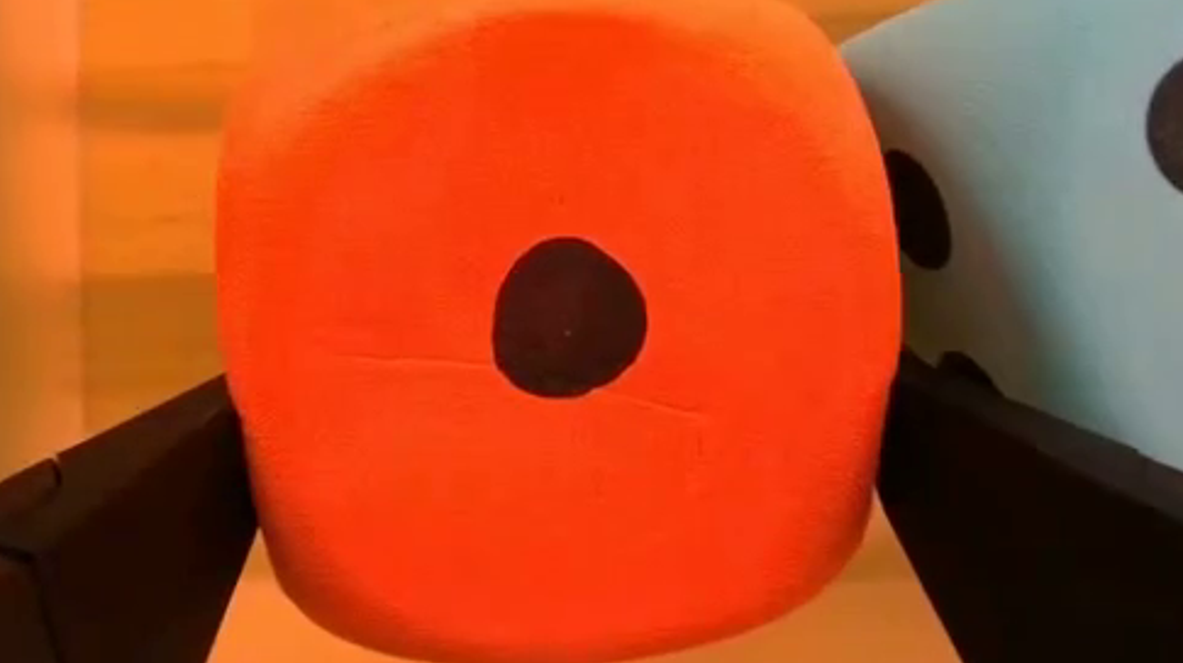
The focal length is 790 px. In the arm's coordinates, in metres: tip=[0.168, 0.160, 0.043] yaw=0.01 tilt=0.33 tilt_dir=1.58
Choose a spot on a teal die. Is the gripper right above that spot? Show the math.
Teal die: pixel (1101, 171)
Going straight down, the gripper lands at: (570, 388)
Gap right in the picture ≈ 0.054 m
Gap up in the picture ≈ 0.027 m
Picture right, in the arm's axes = (cos(yaw), sin(yaw)) = (cos(0.01), sin(0.01)) = (1.000, 0.010)
Picture up, in the arm's axes = (-sin(yaw), cos(yaw)) = (-0.010, 1.000)
Move = gap right * picture right + gap up * picture up = 0.054 * (1.000, 0.010) + 0.027 * (-0.010, 1.000) = (0.054, 0.028) m
Goal = tip + move = (0.168, 0.160) + (0.054, 0.028) = (0.222, 0.188) m
Distance to move = sqrt(0.054^2 + 0.028^2) = 0.061 m
Lined up (within 0.02 m)? 0.061 >= 0.02, so no
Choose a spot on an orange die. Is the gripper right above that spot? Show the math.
Orange die: pixel (550, 315)
Going straight down, the gripper lands at: (570, 388)
Gap right in the picture ≈ -0.004 m
Gap up in the picture ≈ 0.012 m
Picture right, in the arm's axes = (cos(yaw), sin(yaw)) = (cos(0.01), sin(0.01)) = (1.000, 0.010)
Picture up, in the arm's axes = (-sin(yaw), cos(yaw)) = (-0.010, 1.000)
Move = gap right * picture right + gap up * picture up = -0.004 * (1.000, 0.010) + 0.012 * (-0.010, 1.000) = (-0.004, 0.012) m
Goal = tip + move = (0.168, 0.160) + (-0.004, 0.012) = (0.164, 0.172) m
Distance to move = sqrt((-0.004)^2 + 0.012^2) = 0.013 m
Lined up (within 0.02 m)? 0.013 < 0.02, so yes
